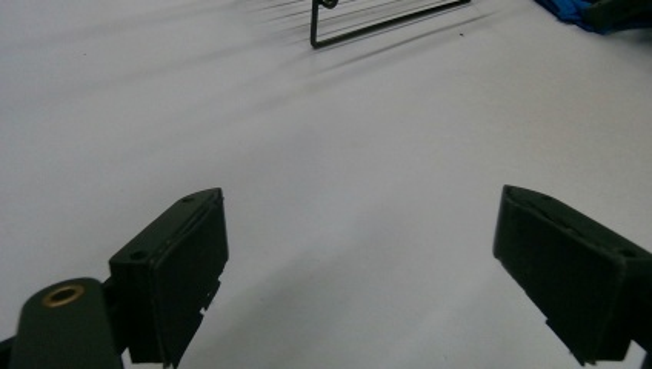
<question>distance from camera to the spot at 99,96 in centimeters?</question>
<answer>19.0</answer>
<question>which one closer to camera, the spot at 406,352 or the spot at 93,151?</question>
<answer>spot at 406,352</answer>
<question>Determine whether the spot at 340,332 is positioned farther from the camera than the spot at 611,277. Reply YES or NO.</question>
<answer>YES</answer>
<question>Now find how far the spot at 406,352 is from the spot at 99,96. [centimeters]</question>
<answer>20.8</answer>
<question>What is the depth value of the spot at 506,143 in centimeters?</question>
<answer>20.3</answer>
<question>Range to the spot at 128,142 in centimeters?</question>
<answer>17.2</answer>
